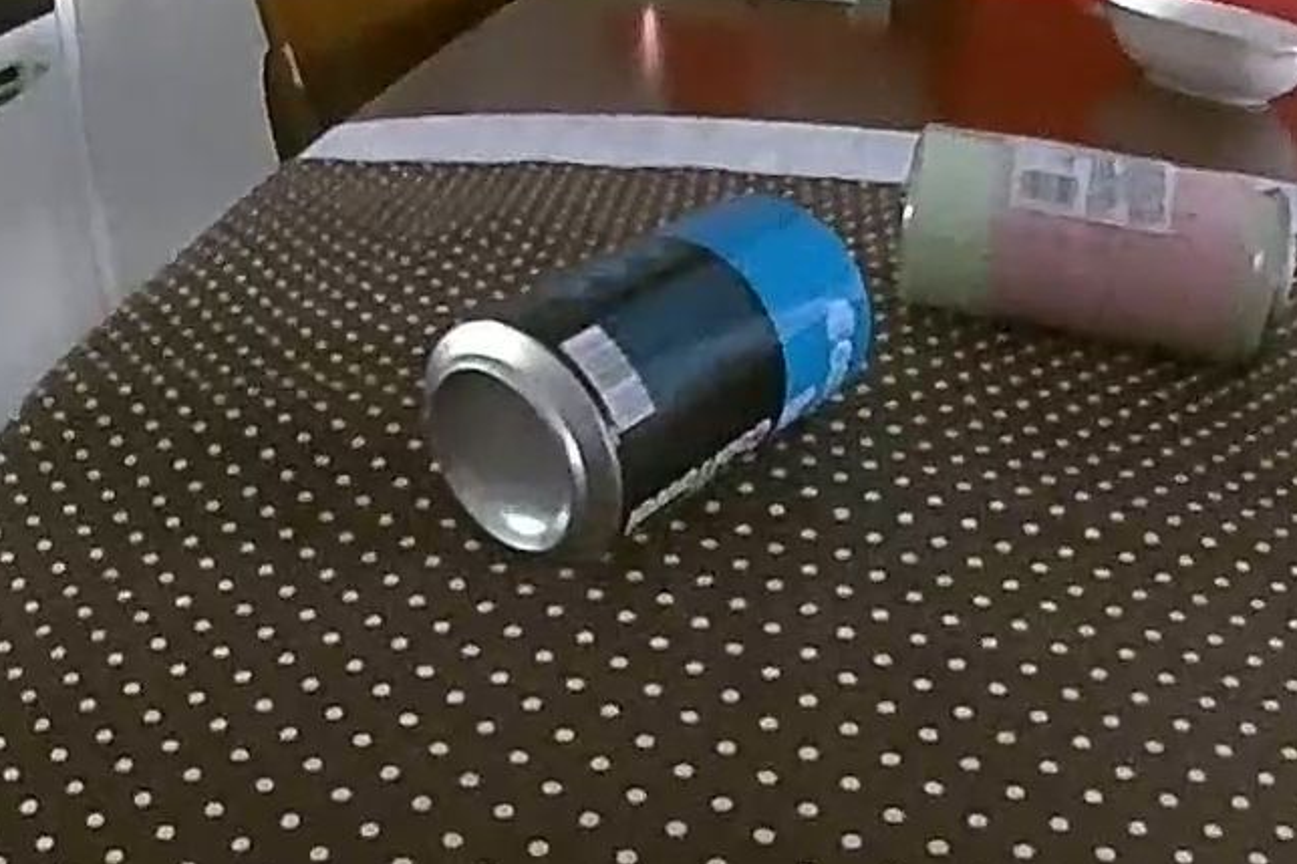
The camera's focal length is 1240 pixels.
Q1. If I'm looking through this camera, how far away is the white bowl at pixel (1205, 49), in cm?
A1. roughly 76.6 cm

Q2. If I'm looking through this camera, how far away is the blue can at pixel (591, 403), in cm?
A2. roughly 27.4 cm

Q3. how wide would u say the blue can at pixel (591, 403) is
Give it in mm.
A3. roughly 62 mm

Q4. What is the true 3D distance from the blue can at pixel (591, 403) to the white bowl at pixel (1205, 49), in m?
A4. roughly 0.714 m

